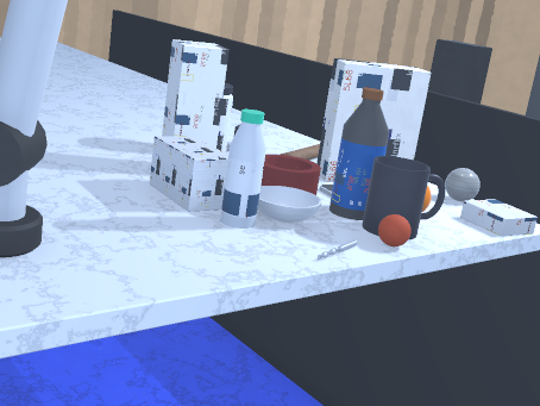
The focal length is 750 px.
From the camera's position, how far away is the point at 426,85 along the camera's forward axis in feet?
4.15

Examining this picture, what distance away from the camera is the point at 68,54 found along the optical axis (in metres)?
2.34

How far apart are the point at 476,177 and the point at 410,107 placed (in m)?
0.16

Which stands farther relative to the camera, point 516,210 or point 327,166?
point 327,166

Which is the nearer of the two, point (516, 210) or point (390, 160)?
point (390, 160)

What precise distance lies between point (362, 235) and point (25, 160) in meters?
0.47

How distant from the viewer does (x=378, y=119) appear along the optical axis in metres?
1.07

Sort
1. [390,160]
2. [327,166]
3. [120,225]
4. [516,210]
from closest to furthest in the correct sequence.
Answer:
[120,225], [390,160], [516,210], [327,166]

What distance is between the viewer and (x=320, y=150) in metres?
1.31

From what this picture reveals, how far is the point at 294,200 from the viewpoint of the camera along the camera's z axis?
1092mm

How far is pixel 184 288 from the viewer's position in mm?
781

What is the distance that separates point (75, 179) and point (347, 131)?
40.4 centimetres

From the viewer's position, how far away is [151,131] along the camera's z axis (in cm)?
145.7

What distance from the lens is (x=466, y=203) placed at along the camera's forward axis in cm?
117.8

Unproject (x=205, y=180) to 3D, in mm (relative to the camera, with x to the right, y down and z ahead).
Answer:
(-89, -31, 1019)

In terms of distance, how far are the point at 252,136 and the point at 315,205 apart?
14.2 centimetres

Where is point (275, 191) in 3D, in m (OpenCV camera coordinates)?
(0.008, -0.017, 1.093)
